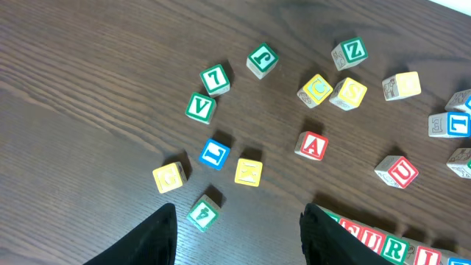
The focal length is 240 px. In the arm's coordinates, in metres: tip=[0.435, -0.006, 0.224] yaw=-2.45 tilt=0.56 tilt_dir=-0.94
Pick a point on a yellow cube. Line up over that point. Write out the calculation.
Yellow cube: pixel (249, 166)
Going straight down, the gripper lands at: (229, 174)
Error right in the image ≈ 0.024 m
Error up in the image ≈ 0.012 m
Image right, in the arm's axes = (cos(yaw), sin(yaw)) = (cos(-2.45), sin(-2.45)) = (-0.770, -0.638)
Image up, in the arm's axes = (-sin(yaw), cos(yaw)) = (0.638, -0.770)
Move = error right · image right + error up · image up = 0.024 · (-0.770, -0.638) + 0.012 · (0.638, -0.770) = (-0.011, -0.025) m
New position = tip + move = (0.435, -0.006) + (-0.011, -0.025) = (0.424, -0.031) m
Length of the move = √((-0.011)² + (-0.025)²) = 0.027 m
Lined up before moving (within 0.02 m)? 0.027 ≥ 0.02, so no
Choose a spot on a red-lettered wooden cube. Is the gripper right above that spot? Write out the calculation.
Red-lettered wooden cube: pixel (311, 146)
Going straight down, the gripper lands at: (229, 174)
Error right in the image ≈ 0.102 m
Error up in the image ≈ 0.039 m
Image right, in the arm's axes = (cos(yaw), sin(yaw)) = (cos(-2.45), sin(-2.45)) = (-0.770, -0.638)
Image up, in the arm's axes = (-sin(yaw), cos(yaw)) = (0.638, -0.770)
Move = error right · image right + error up · image up = 0.102 · (-0.770, -0.638) + 0.039 · (0.638, -0.770) = (-0.054, -0.095) m
New position = tip + move = (0.435, -0.006) + (-0.054, -0.095) = (0.381, -0.101) m
Length of the move = √((-0.054)² + (-0.095)²) = 0.109 m
Lined up (within 0.02 m)? 0.109 ≥ 0.02, so no
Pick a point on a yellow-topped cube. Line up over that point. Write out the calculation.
Yellow-topped cube: pixel (316, 90)
Going straight down, the gripper lands at: (229, 174)
Error right in the image ≈ 0.110 m
Error up in the image ≈ 0.109 m
Image right, in the arm's axes = (cos(yaw), sin(yaw)) = (cos(-2.45), sin(-2.45)) = (-0.770, -0.638)
Image up, in the arm's axes = (-sin(yaw), cos(yaw)) = (0.638, -0.770)
Move = error right · image right + error up · image up = 0.110 · (-0.770, -0.638) + 0.109 · (0.638, -0.770) = (-0.015, -0.154) m
New position = tip + move = (0.435, -0.006) + (-0.015, -0.154) = (0.420, -0.160) m
Length of the move = √((-0.015)² + (-0.154)²) = 0.155 m
Lined up before moving (within 0.02 m)? 0.155 ≥ 0.02, so no
